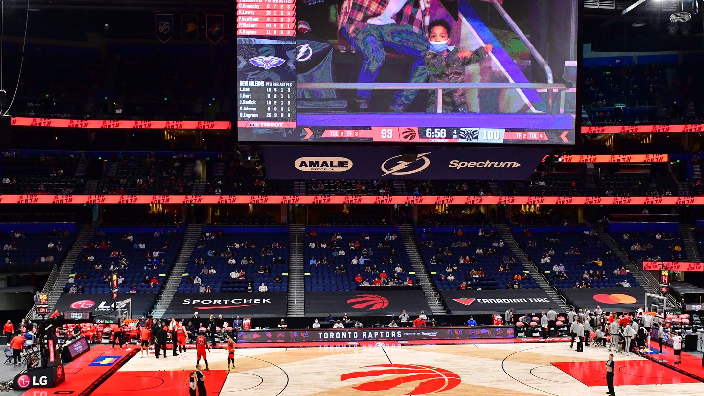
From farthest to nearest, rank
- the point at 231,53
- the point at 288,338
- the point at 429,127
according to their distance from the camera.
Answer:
the point at 231,53, the point at 288,338, the point at 429,127

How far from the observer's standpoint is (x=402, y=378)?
21736 millimetres

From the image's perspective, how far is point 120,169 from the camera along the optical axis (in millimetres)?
44193

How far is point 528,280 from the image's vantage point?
38062 millimetres

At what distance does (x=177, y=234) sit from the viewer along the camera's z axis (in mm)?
42897

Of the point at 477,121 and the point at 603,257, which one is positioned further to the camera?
the point at 603,257

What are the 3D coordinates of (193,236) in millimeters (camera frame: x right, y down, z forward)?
(-10514, 2582, 42919)

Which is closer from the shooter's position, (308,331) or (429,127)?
(429,127)

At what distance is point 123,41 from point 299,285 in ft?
80.0

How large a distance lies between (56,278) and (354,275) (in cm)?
1725

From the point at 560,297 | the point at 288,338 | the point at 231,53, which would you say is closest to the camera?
the point at 288,338

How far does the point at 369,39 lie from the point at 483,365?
14.1m

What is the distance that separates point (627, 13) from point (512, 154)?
28104mm

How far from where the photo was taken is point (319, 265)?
39.1 meters

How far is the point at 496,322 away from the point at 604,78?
2774cm

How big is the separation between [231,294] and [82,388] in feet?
48.3

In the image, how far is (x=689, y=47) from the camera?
4850 centimetres

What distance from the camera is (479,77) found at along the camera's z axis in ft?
50.1

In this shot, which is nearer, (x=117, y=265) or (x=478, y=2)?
(x=478, y=2)

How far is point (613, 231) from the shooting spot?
45252 mm

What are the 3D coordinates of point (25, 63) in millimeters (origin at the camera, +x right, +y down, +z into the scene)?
(-23312, -9606, 45919)

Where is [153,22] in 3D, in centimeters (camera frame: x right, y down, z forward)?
(-1447, -1282, 4664)

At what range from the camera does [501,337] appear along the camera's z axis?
97.4 ft
